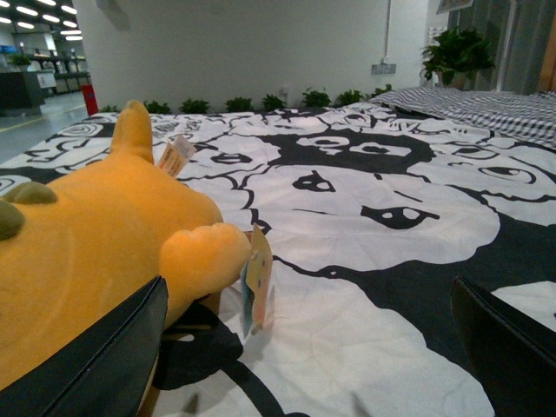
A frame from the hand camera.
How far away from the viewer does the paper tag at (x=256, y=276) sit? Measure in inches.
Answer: Roughly 9.7 inches from the viewpoint.
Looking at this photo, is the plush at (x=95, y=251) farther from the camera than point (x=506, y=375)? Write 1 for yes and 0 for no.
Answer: 1
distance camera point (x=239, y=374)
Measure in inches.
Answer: It's about 8.5 inches away.
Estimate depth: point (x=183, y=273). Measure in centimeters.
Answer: The depth is 20.2 centimeters.
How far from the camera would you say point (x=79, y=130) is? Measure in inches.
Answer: Approximately 40.0 inches.
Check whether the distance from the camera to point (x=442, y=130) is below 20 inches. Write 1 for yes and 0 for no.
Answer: 0
